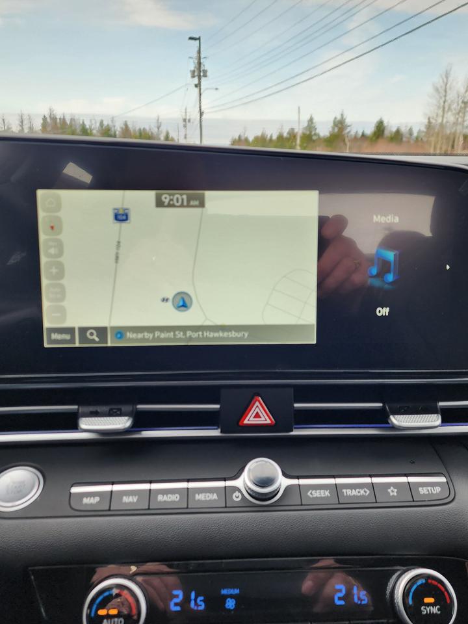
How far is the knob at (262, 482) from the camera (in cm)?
31.5
